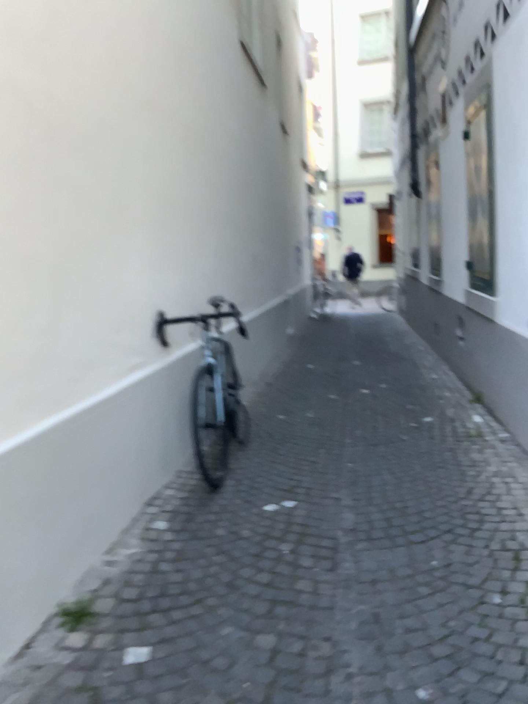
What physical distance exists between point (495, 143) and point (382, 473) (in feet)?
7.67

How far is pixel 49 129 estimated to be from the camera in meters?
2.26

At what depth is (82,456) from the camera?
7.95ft

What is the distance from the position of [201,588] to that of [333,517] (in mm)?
874

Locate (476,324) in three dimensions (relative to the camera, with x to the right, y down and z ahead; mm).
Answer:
(1707, -158, 4727)

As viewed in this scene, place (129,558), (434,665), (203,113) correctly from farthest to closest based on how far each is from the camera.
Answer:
(203,113)
(129,558)
(434,665)

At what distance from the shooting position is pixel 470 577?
2.30 metres

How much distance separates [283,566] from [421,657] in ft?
2.37

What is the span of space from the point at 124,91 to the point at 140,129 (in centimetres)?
26

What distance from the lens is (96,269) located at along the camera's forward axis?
267cm

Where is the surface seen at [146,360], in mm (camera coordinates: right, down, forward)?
(-648, 89, 3266)

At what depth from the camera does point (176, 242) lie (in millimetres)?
3850

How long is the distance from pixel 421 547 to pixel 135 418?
4.90 feet

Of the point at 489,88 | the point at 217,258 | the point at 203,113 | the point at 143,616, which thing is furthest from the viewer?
the point at 217,258

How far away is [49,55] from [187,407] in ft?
6.98

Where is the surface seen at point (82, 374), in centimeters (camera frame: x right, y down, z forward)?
(-76, 13, 250)

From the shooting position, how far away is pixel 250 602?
7.27 ft

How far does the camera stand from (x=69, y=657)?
189 centimetres

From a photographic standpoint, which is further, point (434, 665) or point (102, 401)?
point (102, 401)

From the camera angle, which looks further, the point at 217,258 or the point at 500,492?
the point at 217,258

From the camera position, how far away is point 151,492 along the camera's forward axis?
3.17m

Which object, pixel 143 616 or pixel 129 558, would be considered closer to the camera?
pixel 143 616

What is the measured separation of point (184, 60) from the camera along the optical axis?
13.3 ft
